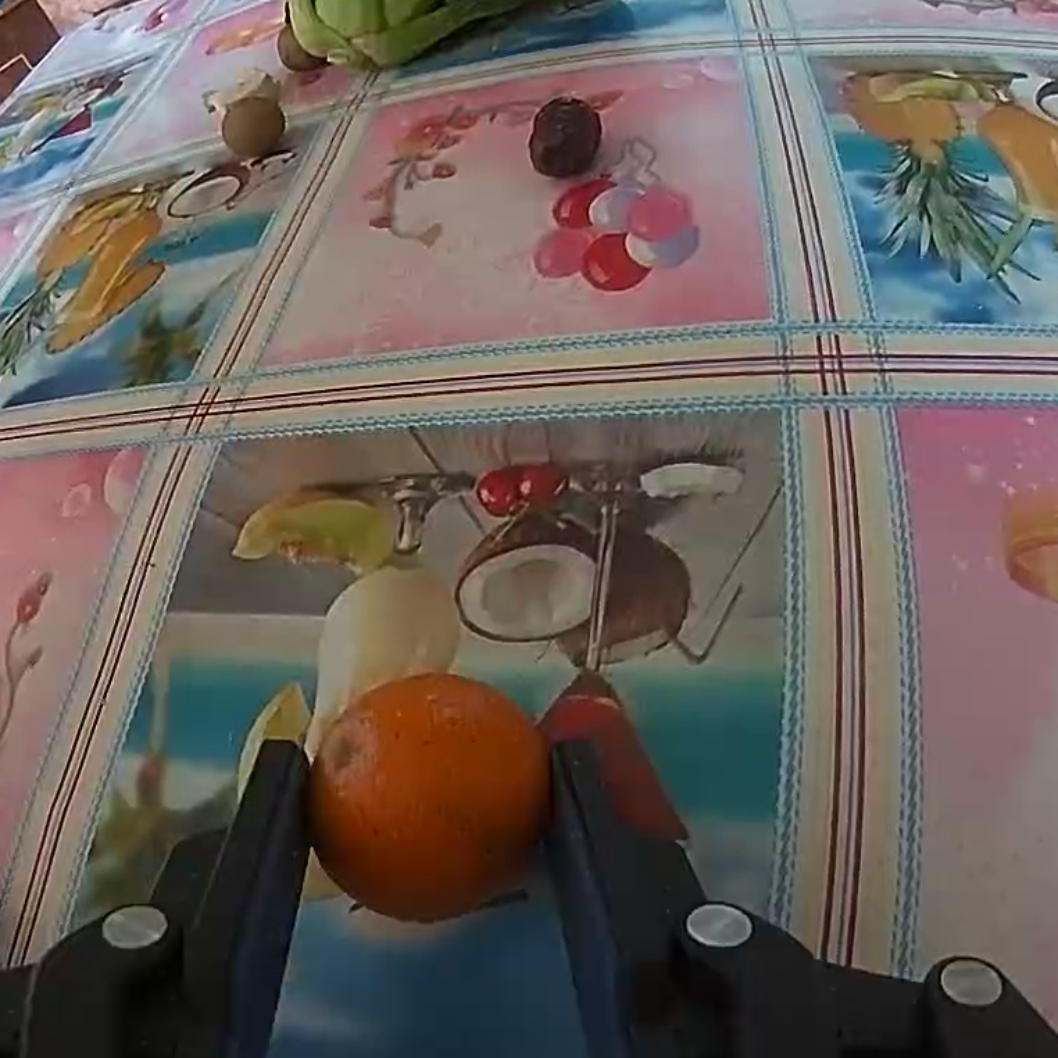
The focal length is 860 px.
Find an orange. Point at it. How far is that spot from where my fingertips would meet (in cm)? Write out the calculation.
Where the fingertips would meet: pixel (433, 779), depth ≈ 12.9 cm
Orange: pixel (432, 785), depth ≈ 10.2 cm
Forward = object depth - fingertip depth = 10.2 - 12.9 = -2.7 cm
Right of the fingertips ≈ 0.0 cm
Down from the fingertips ≈ -0.7 cm
Straight-line distance = sqrt(forward^2 + right^2 + down^2) = sqrt((-2.7)^2 + 0.0^2 + (-0.7)^2) = 2.8 cm
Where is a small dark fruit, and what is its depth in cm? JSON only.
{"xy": [563, 139], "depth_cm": 19.3}
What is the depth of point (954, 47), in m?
0.188
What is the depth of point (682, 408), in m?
0.152
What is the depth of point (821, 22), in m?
0.212
